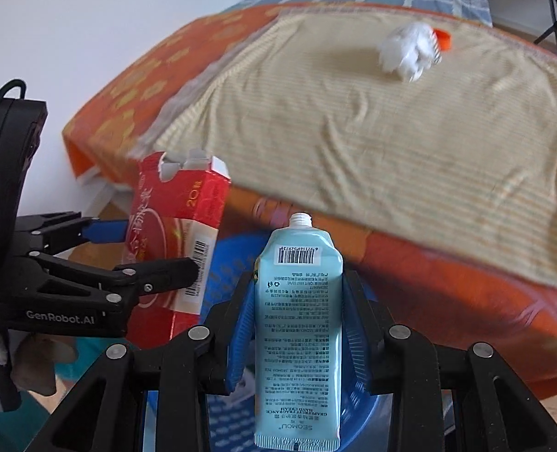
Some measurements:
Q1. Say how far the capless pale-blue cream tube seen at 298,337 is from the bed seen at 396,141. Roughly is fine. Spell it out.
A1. Twenty-two centimetres.

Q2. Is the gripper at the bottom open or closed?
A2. It is partly closed, with its fingers around a tube.

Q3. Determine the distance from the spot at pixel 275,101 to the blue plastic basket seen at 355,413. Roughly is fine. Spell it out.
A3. Thirty-four centimetres.

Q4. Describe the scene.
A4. A black gripper holds a pale-blue tube upside down above a blue plastic basket, while another black gripper on the left holds a red box. Behind them is a bed-like surface with a striped beige cover and an orange patterned edge. A crumpled white item with an orange part lies on top.

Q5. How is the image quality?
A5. Fairly clear, slightly soft in the background

